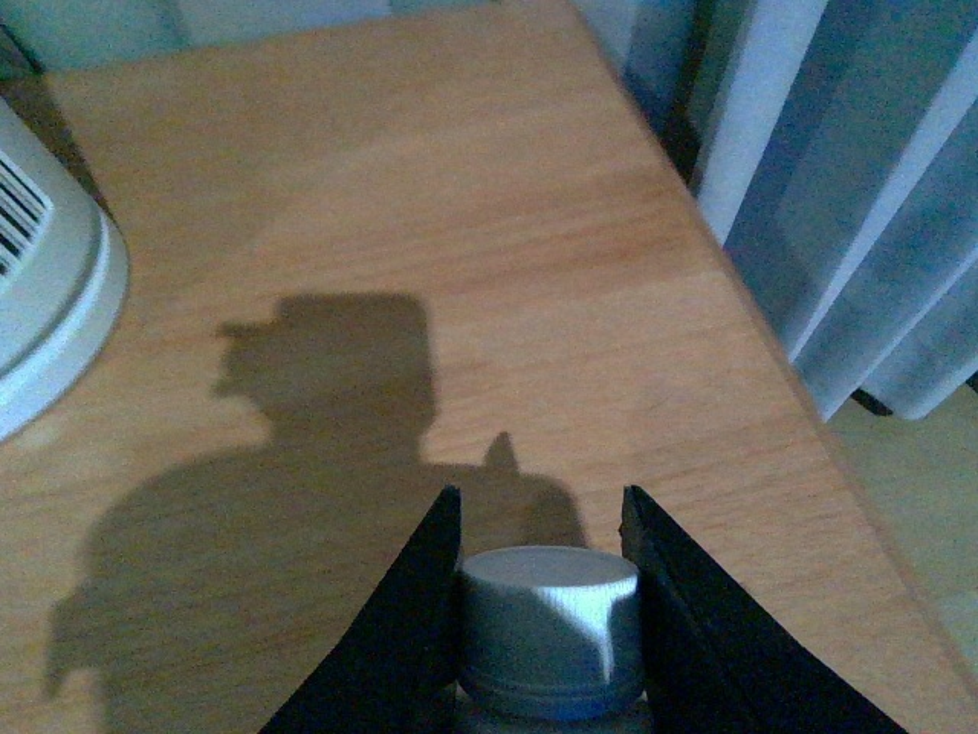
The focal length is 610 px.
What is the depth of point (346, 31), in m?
0.320
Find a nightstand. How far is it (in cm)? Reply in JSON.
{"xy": [460, 230], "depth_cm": 24.0}
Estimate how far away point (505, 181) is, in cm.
25.6
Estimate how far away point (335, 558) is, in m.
0.171
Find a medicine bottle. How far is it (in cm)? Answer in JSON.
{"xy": [549, 627], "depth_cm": 7.5}
